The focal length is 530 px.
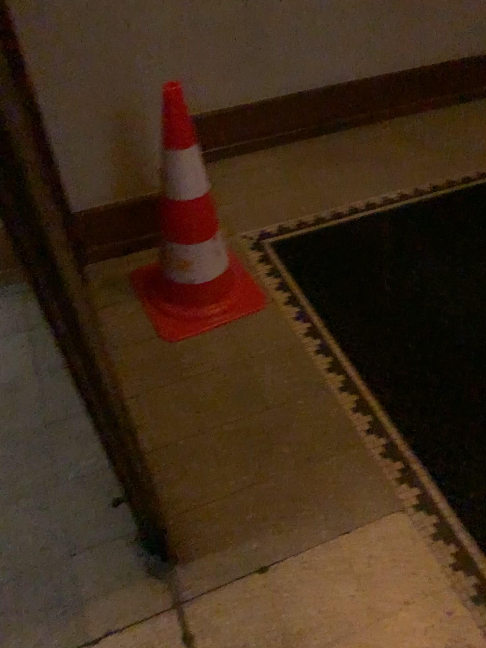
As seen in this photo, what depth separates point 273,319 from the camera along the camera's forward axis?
184cm

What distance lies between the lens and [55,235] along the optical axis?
1.80ft

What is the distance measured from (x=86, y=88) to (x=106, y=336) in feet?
2.54

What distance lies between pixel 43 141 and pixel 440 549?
1.29 m

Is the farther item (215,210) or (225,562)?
(215,210)

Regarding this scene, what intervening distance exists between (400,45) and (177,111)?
1578 millimetres

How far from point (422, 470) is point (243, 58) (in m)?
1.78

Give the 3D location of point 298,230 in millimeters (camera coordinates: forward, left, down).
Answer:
(2160, -229, -351)

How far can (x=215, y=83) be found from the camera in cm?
229

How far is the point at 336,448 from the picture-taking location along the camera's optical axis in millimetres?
1503

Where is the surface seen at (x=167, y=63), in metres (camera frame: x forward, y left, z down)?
(1.86, 0.26, -0.88)

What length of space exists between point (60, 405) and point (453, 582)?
116 centimetres

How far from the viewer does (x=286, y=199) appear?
230 cm

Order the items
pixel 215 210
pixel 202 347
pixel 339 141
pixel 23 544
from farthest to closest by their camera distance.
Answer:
pixel 339 141, pixel 215 210, pixel 202 347, pixel 23 544

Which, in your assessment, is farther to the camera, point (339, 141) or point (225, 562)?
point (339, 141)

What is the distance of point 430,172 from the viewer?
2.43 metres

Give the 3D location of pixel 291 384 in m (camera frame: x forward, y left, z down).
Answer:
(1.65, -0.15, 0.21)

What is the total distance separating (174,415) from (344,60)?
6.00 feet

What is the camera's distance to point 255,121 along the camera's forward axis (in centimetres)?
247

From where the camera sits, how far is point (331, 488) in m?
1.42

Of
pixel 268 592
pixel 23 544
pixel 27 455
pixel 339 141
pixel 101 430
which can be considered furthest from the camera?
pixel 339 141

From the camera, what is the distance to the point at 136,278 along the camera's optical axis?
198 centimetres

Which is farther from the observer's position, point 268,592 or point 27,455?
point 27,455
